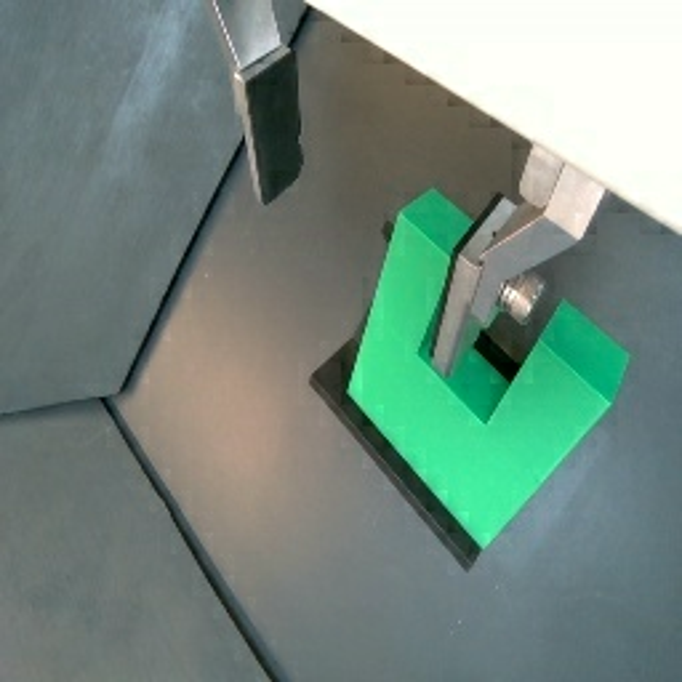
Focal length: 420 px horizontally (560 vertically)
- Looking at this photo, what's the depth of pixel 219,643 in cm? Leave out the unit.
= 29.2
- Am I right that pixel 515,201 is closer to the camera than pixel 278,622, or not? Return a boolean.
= True
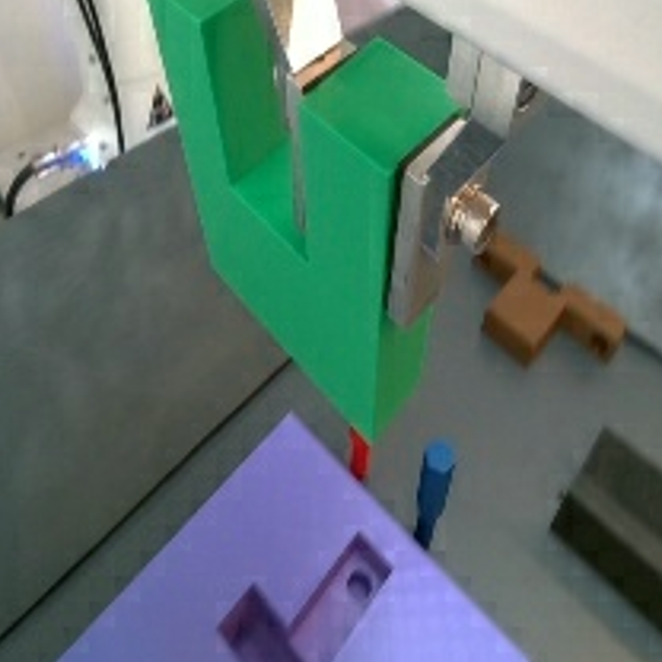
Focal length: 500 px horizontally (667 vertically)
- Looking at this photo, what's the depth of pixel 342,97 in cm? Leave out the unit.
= 12.5
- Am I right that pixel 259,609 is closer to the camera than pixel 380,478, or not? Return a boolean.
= True
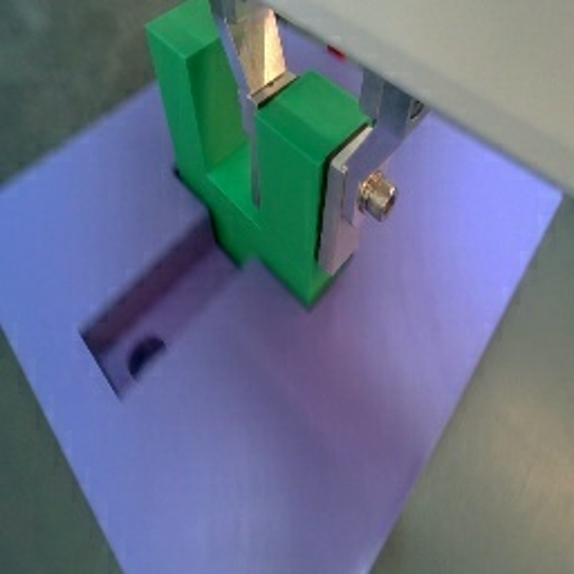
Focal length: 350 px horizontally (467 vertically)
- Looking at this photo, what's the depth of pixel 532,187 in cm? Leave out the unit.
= 18.4
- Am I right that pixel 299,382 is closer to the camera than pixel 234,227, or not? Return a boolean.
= True
